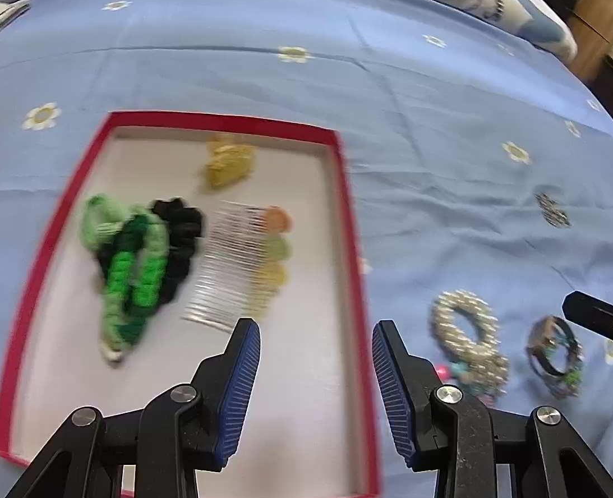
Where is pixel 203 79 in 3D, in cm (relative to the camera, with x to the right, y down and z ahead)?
(-11.6, -18.8, 34.1)

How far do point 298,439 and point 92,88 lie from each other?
15.39 inches

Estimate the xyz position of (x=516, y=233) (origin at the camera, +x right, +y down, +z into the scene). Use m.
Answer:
(0.218, -0.015, 0.313)

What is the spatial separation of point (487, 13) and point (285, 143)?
0.870 metres

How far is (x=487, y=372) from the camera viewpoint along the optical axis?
21.5 cm

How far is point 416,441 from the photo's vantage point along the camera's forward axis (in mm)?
68

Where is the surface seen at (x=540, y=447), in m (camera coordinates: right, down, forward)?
(0.051, 0.044, 0.054)

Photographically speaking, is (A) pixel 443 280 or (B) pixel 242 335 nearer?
(B) pixel 242 335

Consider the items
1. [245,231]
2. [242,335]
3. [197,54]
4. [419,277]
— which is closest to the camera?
[242,335]

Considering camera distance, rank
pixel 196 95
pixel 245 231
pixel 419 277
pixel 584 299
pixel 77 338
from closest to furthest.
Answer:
pixel 584 299 < pixel 77 338 < pixel 245 231 < pixel 419 277 < pixel 196 95

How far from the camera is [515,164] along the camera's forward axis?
388 mm

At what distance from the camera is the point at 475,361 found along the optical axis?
0.216 metres

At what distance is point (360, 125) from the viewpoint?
346mm

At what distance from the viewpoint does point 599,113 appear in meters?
0.660

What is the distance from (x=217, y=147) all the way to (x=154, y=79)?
0.162 meters

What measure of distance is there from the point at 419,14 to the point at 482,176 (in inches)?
20.82

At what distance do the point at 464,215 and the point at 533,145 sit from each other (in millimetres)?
262

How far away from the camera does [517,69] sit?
0.617m

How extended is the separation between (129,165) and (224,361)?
0.769ft

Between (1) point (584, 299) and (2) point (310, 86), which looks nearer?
(1) point (584, 299)

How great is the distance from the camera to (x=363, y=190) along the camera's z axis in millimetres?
299

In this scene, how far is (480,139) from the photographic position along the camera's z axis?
394 mm

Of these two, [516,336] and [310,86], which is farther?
[310,86]
